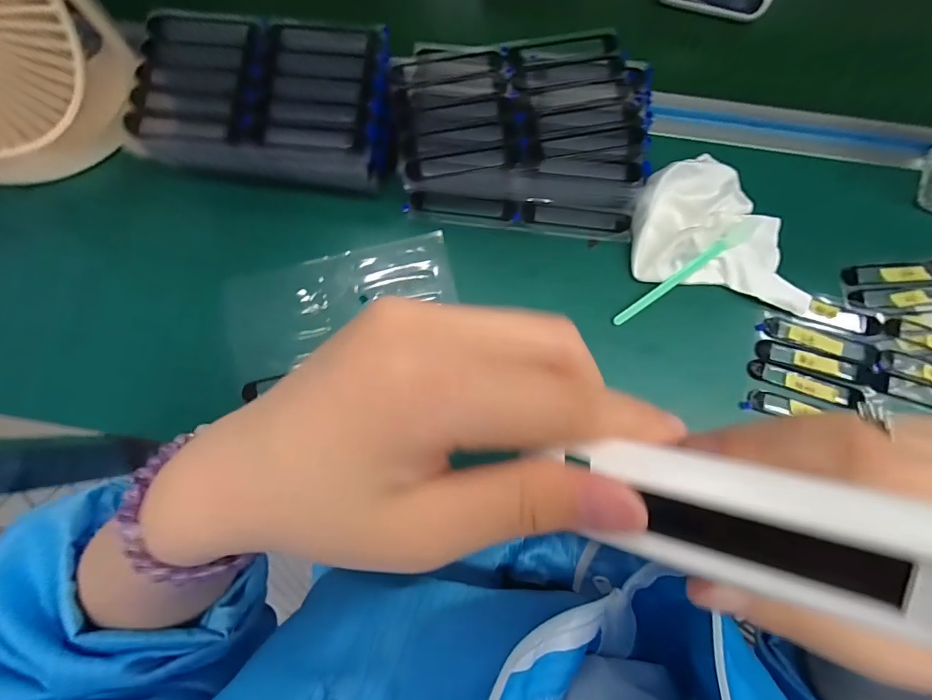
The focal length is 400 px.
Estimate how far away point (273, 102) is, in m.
0.270
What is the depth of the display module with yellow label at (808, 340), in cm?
29.3
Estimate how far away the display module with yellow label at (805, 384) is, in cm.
28.7
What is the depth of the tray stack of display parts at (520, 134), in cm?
29.3
